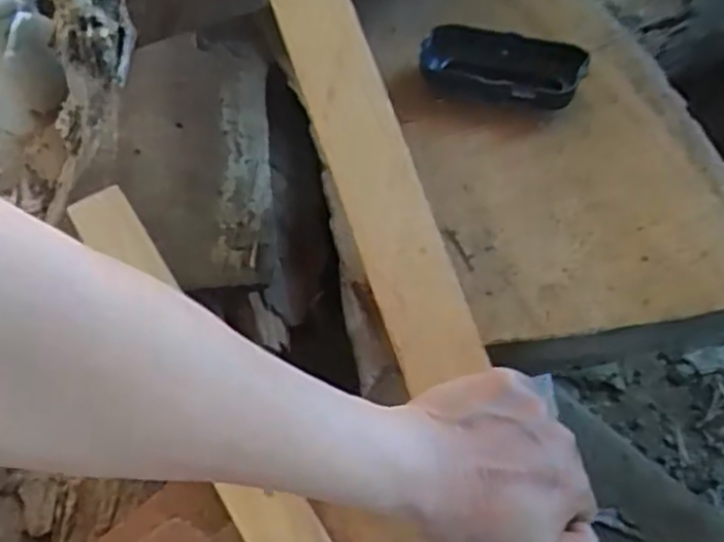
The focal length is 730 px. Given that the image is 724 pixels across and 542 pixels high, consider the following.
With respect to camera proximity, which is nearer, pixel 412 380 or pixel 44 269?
pixel 44 269

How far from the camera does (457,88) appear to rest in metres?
0.520

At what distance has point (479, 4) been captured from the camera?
1.883ft

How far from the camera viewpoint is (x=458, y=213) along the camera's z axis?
0.453m

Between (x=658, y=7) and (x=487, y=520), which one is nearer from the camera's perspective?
(x=487, y=520)

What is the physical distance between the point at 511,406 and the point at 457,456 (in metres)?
0.041

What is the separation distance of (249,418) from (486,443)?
0.139 metres

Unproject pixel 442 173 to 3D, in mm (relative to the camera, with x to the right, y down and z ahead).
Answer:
(53, -63, 476)

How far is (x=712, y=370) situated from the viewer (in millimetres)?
891

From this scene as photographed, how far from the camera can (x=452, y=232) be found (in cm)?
44.5

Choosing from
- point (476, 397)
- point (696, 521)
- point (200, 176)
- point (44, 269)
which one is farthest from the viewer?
point (200, 176)

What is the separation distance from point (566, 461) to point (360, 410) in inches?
4.34

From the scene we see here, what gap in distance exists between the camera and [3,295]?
0.189 metres

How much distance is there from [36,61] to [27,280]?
2.869ft

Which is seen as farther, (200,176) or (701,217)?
(200,176)

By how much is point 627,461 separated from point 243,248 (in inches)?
16.54

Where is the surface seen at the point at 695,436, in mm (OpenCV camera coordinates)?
(388, 193, 851)

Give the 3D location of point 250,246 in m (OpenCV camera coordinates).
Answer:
(-0.106, -0.023, 0.692)

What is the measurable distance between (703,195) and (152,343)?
1.181 feet

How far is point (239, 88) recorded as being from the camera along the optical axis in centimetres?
82.8

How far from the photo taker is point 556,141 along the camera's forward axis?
487 millimetres

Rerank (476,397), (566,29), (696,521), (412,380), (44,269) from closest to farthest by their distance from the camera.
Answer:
(44,269)
(476,397)
(412,380)
(566,29)
(696,521)

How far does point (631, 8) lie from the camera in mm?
870
